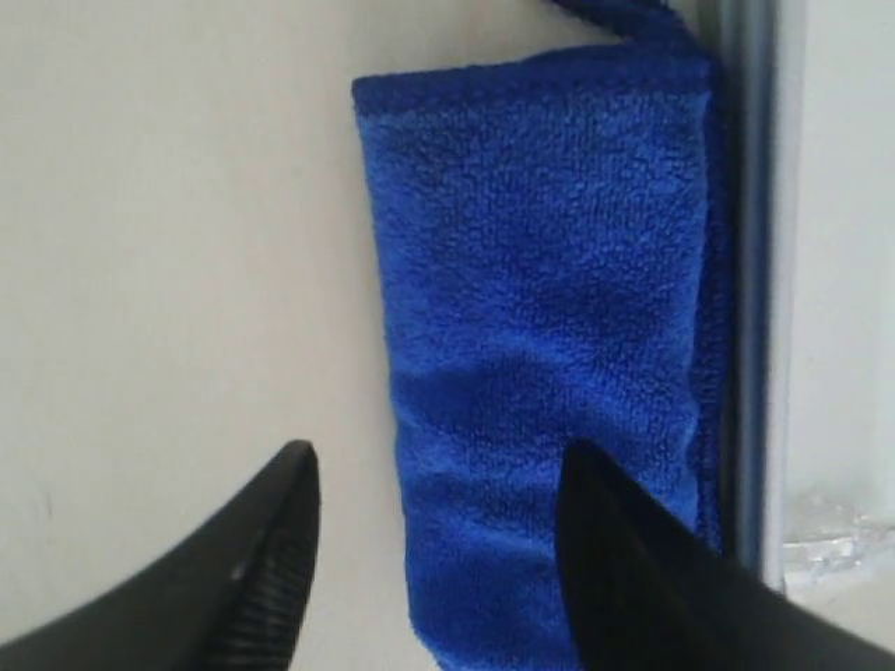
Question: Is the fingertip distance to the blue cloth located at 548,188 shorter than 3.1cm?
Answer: nope

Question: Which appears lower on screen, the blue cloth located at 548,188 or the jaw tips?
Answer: the jaw tips

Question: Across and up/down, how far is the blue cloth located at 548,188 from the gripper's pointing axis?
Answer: 1.9cm to the right and 4.9cm up

